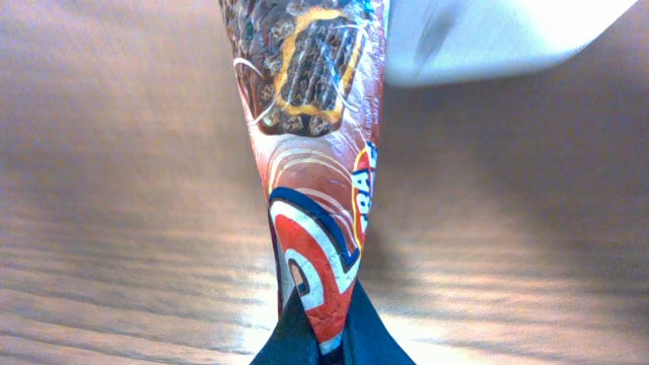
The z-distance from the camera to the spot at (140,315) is 15.5 centimetres.
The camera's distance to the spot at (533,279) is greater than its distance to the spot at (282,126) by 7.7 centimetres.
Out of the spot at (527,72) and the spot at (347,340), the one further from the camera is the spot at (527,72).
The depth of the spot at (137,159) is 16.1 centimetres.
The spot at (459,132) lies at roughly 15.1 centimetres from the camera.
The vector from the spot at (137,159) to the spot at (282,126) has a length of 12.5 centimetres.
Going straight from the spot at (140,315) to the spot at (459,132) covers 17.3 centimetres.
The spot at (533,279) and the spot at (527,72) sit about 9.4 centimetres from each other.
